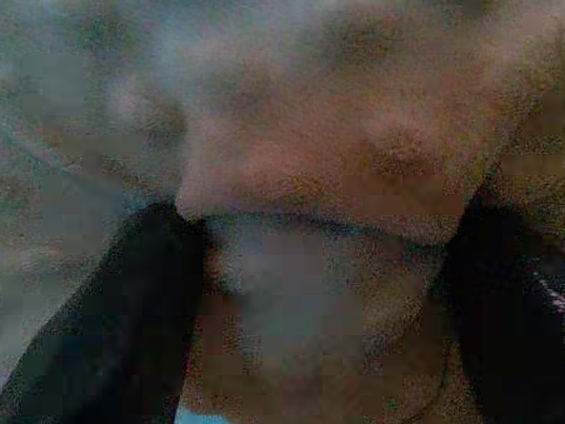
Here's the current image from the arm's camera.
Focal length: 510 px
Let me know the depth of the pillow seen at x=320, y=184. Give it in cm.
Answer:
Depth: 7.0 cm.
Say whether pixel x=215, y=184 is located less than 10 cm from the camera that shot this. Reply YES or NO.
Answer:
YES
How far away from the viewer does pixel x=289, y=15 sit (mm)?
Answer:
Close to 68 mm.
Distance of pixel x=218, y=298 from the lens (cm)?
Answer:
About 9.3 cm from the camera.
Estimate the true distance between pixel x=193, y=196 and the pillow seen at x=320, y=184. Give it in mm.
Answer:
Best guess: 21 mm.
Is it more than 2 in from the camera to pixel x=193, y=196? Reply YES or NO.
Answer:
YES
